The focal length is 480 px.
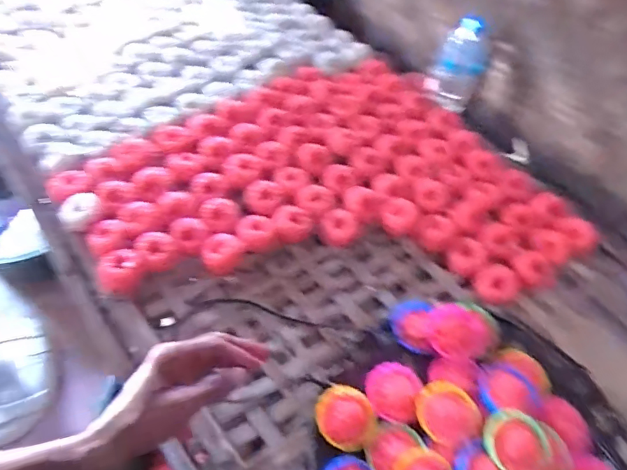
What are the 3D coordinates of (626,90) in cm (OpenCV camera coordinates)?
(48.8, -22.6, 75.7)

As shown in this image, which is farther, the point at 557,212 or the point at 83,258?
the point at 557,212

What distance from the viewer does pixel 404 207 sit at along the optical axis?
2.232ft

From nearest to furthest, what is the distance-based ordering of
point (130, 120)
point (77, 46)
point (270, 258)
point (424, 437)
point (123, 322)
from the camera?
point (424, 437) < point (123, 322) < point (270, 258) < point (130, 120) < point (77, 46)

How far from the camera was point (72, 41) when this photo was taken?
0.83 m

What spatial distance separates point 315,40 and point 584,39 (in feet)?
1.45

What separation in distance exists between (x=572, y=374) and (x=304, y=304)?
0.34 m

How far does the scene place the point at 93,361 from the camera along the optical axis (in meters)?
1.52

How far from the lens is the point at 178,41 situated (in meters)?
0.86

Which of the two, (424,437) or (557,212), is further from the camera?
(557,212)

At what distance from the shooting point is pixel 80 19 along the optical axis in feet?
2.85

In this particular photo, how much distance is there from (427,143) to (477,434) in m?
0.44

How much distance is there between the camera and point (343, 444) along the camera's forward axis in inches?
20.13

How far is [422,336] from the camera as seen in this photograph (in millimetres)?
558

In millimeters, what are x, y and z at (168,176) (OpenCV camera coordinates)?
(-204, -82, 683)

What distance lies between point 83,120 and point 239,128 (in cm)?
23.6

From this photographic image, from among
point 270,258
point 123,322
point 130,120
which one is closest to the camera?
point 123,322

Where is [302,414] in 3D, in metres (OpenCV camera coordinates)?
(-0.013, 0.203, 0.546)

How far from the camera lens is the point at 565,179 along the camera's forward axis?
0.91 m

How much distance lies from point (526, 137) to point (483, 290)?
447mm

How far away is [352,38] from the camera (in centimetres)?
91.7

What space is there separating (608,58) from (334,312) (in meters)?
0.58

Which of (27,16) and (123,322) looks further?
(27,16)
